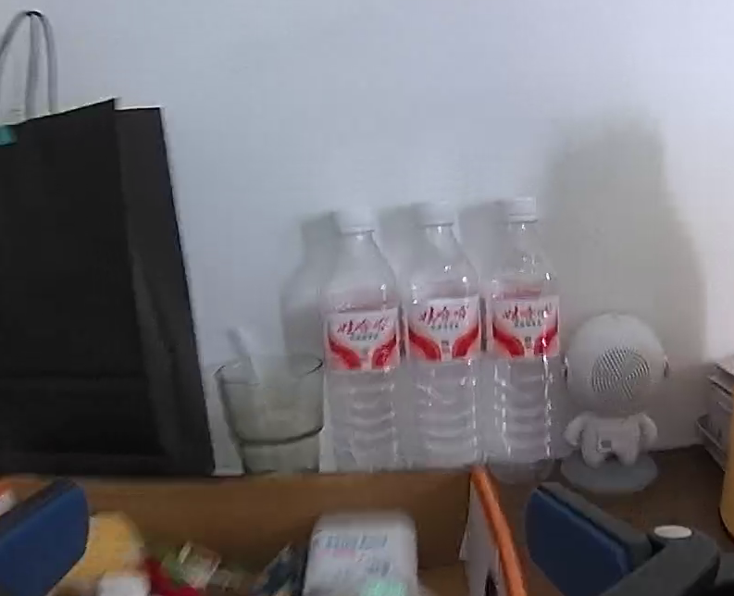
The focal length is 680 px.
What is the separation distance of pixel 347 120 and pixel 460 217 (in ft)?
0.393

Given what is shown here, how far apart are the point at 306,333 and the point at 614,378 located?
0.255 meters

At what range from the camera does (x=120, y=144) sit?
1.476ft

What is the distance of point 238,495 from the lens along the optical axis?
0.422 meters

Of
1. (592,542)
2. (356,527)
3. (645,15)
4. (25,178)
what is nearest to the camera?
(592,542)

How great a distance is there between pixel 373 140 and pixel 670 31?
0.904 ft

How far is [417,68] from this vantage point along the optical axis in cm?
53.8

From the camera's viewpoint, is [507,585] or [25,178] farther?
[25,178]

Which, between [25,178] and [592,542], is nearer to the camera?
[592,542]

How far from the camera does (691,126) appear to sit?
531 millimetres

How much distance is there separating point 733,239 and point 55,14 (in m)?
0.636

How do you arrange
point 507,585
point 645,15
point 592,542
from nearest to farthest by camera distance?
point 592,542 < point 507,585 < point 645,15

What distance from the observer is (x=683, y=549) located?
0.274ft

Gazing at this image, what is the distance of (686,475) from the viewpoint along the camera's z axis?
0.518m

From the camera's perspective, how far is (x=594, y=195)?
0.548 meters

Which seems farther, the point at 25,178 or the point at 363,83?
the point at 363,83

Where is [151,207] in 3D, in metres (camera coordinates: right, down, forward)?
(-0.161, -0.069, 0.499)

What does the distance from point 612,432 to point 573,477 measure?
4.8 cm

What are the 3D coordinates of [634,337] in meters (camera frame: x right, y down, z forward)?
(0.207, 0.029, 0.504)

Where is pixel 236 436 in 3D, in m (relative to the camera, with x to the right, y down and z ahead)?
(-0.105, 0.112, 0.542)

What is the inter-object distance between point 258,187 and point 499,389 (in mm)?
256

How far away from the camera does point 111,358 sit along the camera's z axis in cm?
47.7

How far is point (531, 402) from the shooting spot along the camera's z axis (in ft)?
1.752
